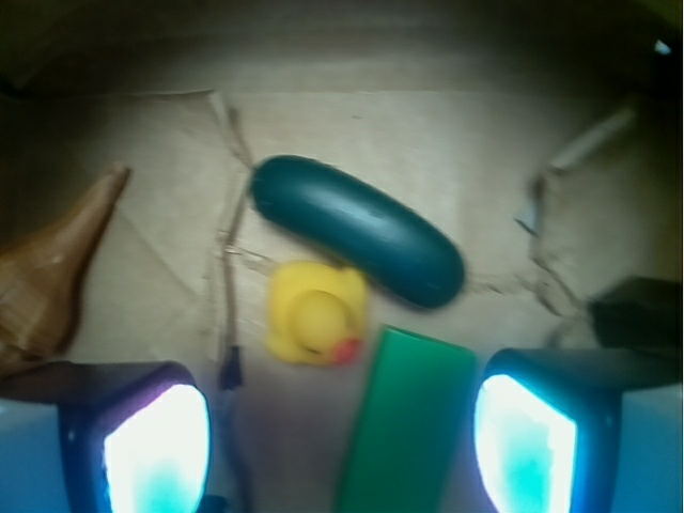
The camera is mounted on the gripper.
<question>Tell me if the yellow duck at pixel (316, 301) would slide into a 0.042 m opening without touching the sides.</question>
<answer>yep</answer>
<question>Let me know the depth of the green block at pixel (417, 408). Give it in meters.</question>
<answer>0.105 m</answer>
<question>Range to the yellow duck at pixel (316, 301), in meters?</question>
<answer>0.099 m</answer>
